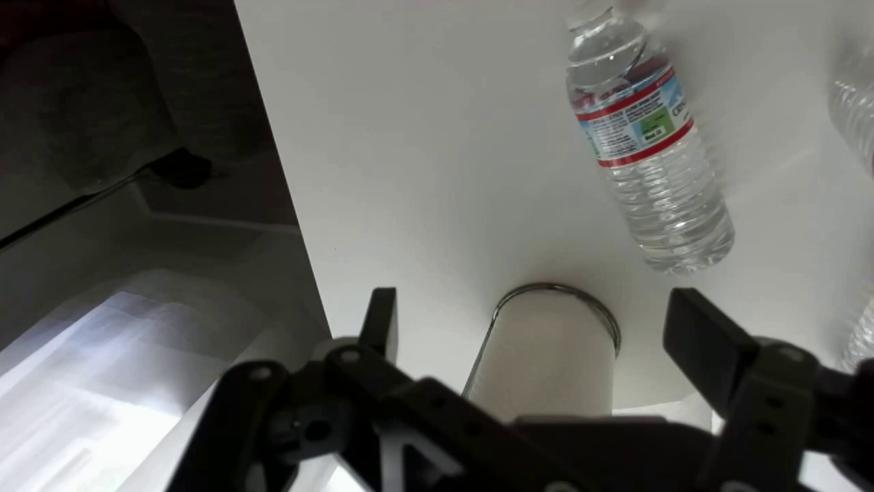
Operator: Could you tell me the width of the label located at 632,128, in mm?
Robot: 40 mm, roughly.
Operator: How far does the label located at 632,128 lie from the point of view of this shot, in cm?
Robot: Around 31.1 cm.
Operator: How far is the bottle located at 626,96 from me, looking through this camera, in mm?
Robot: Around 304 mm.
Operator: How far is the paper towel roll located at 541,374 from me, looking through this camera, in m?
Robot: Its depth is about 0.409 m.
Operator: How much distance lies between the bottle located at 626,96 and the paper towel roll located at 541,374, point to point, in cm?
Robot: I get 22.3 cm.
